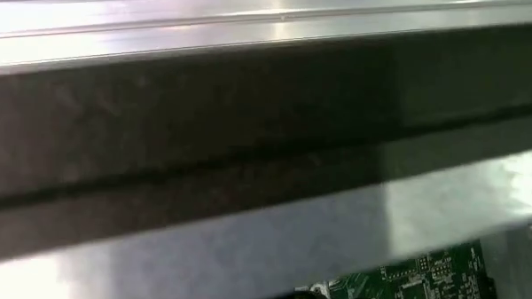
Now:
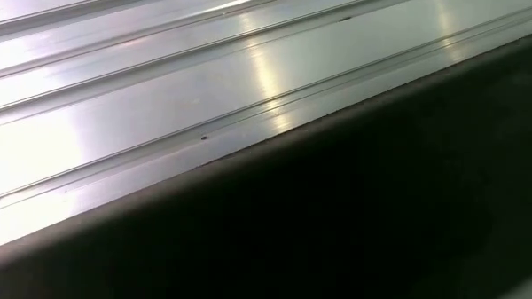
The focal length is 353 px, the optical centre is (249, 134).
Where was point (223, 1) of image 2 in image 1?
[282, 6]
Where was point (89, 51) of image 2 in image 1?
[158, 24]
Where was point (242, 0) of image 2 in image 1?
[298, 9]
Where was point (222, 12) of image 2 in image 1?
[279, 16]
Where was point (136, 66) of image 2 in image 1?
[195, 47]
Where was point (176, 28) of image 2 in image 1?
[236, 21]
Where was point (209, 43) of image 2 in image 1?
[262, 40]
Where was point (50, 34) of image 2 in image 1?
[130, 3]
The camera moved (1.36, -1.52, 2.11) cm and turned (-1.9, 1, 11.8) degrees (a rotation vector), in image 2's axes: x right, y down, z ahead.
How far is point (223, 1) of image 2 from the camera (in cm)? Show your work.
Match in image 1: (282, 6)
Lens distortion: small
Corrected for the turn = (282, 6) rotated by (1.9, -1, -11.8) degrees = (248, -11)
Disparity in x = 248 - 223 = 25 px
Pixels from centre = 248 - 249 = -1 px
Depth = (focal length * move right - pixels from centre * move ahead) / disparity = (353 * 1.36 - (-1) * 2.11) / 25 = (480.08 - (-2.11)) / 25 = 482.19 / 25 = 19.3 cm
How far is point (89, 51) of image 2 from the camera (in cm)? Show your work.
Match in image 1: (158, 24)
Lens distortion: small
Corrected for the turn = (158, 24) rotated by (1.9, -1, -11.8) degrees = (128, 32)
Disparity in x = 128 - 89 = 39 px
Pixels from centre = 128 - 249 = -121 px
Depth = (focal length * move right - pixels from centre * move ahead) / disparity = (353 * 1.36 - (-121) * 2.11) / 39 = (480.08 - (-255.31)) / 39 = 735.39 / 39 = 18.9 cm
